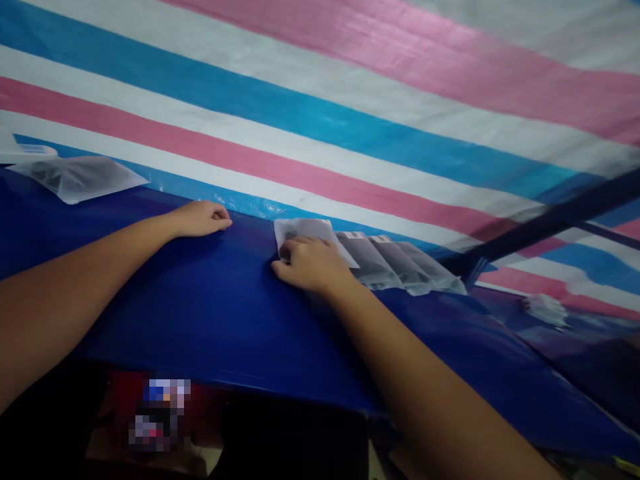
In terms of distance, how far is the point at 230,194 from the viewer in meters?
0.46

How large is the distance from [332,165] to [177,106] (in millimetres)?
331

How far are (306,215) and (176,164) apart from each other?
0.35 metres

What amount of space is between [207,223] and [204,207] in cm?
3.4

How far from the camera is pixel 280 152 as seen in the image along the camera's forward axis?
0.42 metres

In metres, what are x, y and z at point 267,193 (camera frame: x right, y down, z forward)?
(-0.120, -0.149, 0.493)

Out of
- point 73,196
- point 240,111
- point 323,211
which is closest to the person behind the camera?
point 73,196

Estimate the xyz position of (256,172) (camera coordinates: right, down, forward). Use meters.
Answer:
(-0.128, -0.192, 0.428)

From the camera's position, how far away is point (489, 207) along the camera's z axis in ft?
2.01

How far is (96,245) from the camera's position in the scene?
14.4cm

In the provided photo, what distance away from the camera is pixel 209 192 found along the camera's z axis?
44.0 cm

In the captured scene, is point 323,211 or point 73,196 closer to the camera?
point 73,196

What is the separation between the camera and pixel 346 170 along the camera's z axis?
479 mm

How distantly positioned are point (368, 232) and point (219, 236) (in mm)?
403

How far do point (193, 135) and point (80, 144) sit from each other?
0.26 m

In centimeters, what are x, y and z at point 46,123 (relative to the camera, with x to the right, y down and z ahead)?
(-52.9, -31.9, 24.0)

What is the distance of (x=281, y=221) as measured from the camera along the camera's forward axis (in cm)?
47.7

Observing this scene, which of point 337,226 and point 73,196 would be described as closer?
point 73,196

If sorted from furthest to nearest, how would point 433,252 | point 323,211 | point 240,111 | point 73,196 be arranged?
point 433,252 > point 323,211 > point 240,111 > point 73,196

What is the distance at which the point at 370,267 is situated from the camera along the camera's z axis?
0.42 meters

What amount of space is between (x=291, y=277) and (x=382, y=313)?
0.11 metres

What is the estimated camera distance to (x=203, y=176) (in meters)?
0.42
